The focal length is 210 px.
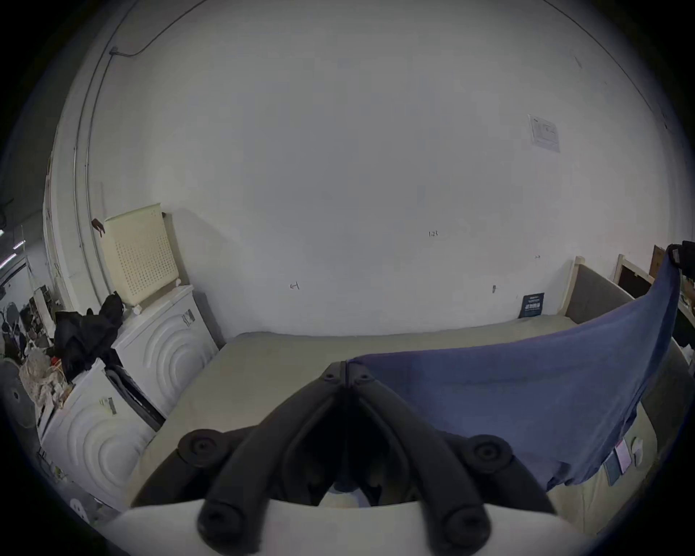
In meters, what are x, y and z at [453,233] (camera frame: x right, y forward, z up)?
(0.445, 0.780, 0.192)

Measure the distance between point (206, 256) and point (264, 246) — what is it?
1.321ft

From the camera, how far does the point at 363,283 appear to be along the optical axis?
91.3 cm

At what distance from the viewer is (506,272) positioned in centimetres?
81.0

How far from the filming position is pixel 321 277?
92.6cm

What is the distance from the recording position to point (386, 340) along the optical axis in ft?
3.064

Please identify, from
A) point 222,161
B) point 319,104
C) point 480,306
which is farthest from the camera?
point 480,306

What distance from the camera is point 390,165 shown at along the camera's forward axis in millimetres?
704

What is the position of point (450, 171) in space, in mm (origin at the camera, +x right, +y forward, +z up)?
(408, 680, 429)

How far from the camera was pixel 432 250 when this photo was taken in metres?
0.820

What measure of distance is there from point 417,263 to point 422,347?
37.2 centimetres

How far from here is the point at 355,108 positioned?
619 millimetres

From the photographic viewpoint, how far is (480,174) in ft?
2.174

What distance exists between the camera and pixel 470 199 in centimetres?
71.3

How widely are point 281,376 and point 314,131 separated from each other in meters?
1.005

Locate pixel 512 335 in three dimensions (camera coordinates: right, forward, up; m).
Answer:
(0.799, 0.762, -0.272)

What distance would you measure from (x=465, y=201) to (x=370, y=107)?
0.537 meters

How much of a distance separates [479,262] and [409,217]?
396 millimetres

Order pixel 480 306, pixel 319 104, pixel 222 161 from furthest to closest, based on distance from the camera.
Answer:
1. pixel 480 306
2. pixel 222 161
3. pixel 319 104

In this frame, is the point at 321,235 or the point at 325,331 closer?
the point at 321,235

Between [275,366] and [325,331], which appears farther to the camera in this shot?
[325,331]

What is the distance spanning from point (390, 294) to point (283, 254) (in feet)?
1.711

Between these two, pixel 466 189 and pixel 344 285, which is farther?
pixel 344 285
